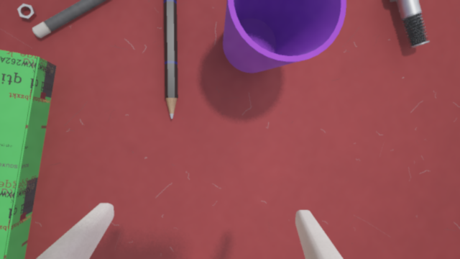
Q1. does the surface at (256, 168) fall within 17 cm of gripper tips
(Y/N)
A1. Y.

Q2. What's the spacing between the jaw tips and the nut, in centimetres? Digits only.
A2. 20.9

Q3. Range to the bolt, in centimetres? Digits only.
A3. 25.8

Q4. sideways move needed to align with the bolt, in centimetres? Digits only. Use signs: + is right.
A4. +16.3

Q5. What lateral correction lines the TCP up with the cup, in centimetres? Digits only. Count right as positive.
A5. +4.8

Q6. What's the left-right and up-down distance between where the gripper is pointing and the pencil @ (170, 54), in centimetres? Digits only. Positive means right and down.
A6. -3.6, -5.8

